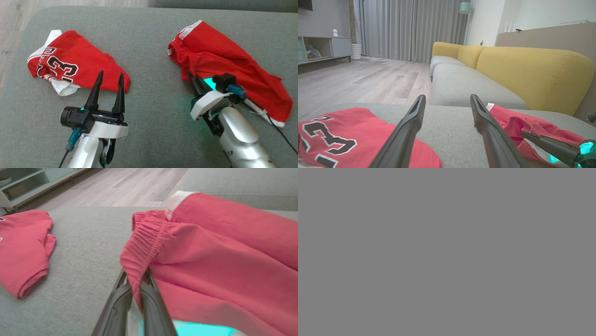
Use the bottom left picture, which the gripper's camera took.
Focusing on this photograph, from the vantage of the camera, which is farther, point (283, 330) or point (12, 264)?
point (12, 264)

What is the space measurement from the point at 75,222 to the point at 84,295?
0.224m

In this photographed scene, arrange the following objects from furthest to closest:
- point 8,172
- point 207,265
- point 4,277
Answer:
point 8,172, point 4,277, point 207,265

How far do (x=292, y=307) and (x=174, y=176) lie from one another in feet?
5.471

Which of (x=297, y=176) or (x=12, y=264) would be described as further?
(x=297, y=176)

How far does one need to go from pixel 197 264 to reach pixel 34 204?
235.8cm

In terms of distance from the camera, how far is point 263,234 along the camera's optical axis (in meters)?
0.139

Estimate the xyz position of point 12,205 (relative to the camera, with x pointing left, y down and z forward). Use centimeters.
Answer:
(144.0, -49.4, 143.0)

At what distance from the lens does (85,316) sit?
0.492ft

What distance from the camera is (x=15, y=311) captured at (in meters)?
0.170

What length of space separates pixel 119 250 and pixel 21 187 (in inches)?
86.52

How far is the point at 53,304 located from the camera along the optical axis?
168mm

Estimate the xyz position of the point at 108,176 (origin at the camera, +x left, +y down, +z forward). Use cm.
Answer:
(55.4, -103.8, 204.6)

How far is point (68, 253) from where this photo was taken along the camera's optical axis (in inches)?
9.35

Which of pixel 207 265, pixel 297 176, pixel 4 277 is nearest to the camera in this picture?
pixel 207 265

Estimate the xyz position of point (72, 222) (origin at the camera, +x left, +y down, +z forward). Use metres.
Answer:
(0.179, -0.069, 0.339)

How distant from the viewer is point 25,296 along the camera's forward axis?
18.3 cm

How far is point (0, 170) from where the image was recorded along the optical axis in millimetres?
1357

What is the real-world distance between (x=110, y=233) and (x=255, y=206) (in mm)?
360

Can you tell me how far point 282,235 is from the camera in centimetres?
13.4

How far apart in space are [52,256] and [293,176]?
21.66 inches

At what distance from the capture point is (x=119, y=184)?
5.635 feet

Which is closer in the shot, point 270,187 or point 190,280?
point 190,280
